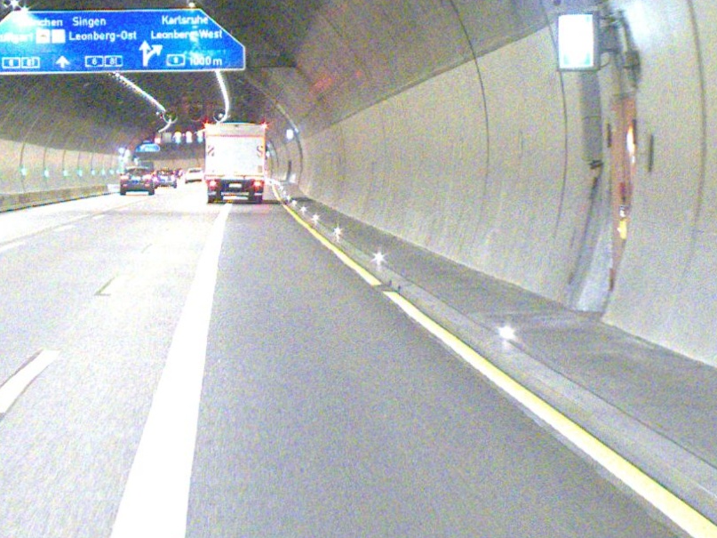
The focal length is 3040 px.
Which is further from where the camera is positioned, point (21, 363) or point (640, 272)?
point (640, 272)

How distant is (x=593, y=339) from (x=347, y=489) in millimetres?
11310

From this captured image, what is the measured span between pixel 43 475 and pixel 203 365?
8296 millimetres

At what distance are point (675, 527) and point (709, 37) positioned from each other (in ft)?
39.0

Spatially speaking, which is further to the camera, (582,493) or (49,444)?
(49,444)

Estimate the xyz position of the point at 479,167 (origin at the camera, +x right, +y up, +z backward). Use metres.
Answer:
(2.03, 1.70, -51.19)

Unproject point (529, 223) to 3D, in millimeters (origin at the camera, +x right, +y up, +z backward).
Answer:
(2247, 588, -40164)

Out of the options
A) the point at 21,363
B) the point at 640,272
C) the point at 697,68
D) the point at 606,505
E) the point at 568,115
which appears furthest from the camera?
the point at 568,115

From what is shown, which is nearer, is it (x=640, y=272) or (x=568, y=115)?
(x=640, y=272)

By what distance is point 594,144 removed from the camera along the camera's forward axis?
33.8m

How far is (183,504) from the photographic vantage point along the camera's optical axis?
13794mm

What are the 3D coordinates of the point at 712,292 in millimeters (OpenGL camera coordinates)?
(2730, -177, -23650)

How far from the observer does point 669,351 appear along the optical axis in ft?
77.9

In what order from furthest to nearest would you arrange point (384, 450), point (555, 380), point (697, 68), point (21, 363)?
1. point (697, 68)
2. point (21, 363)
3. point (555, 380)
4. point (384, 450)

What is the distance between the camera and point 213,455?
1614 cm

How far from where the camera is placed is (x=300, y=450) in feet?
54.1

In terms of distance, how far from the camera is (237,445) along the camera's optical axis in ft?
55.1

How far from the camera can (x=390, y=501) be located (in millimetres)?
14329

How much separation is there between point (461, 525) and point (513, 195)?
100 feet

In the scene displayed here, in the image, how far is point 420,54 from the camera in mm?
61114

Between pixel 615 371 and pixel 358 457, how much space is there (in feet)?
20.1

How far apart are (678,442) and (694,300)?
8079 mm

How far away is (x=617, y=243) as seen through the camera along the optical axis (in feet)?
99.7
